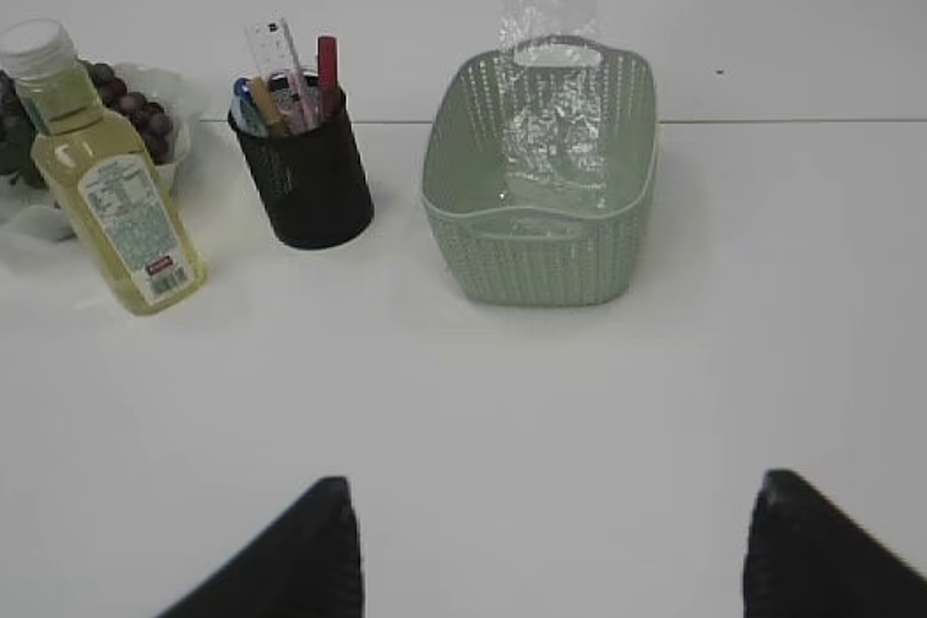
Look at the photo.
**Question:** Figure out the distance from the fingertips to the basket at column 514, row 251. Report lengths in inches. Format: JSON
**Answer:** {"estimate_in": 17.1}

